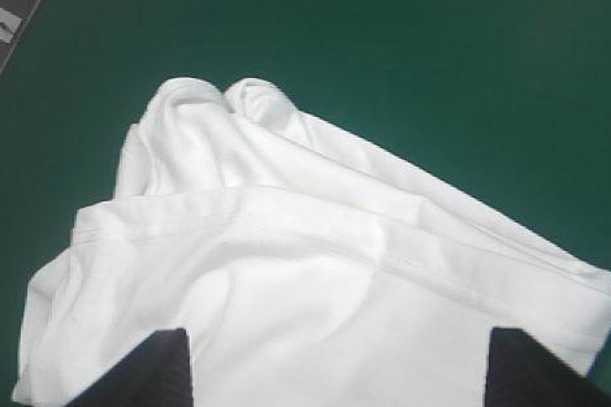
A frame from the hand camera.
How far is it from the fingertips to the T-shirt at <302, 299>? Report lengths in centimetres. 19.3
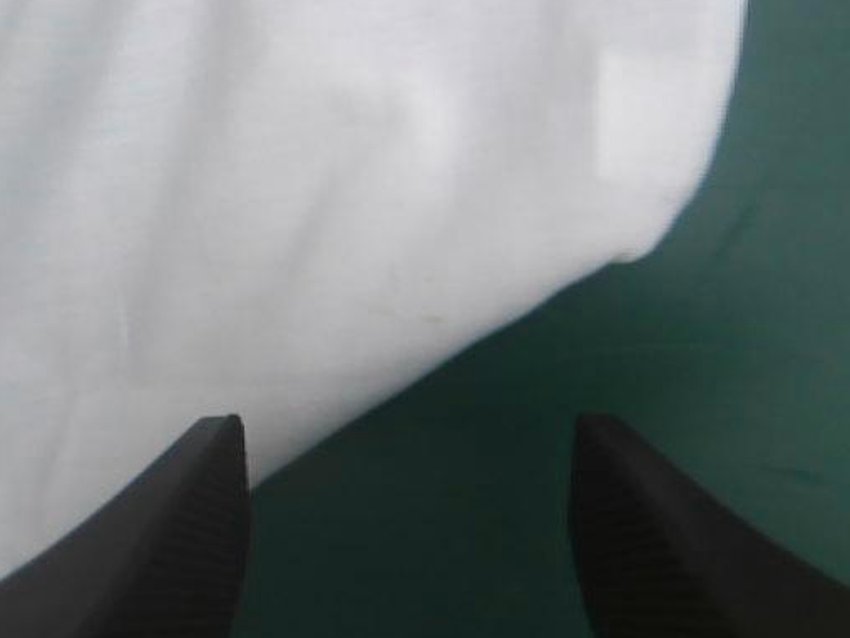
How far is it from the fingertips to the T-shirt at <276, 146>? Report lengths in centimetres. 6.6
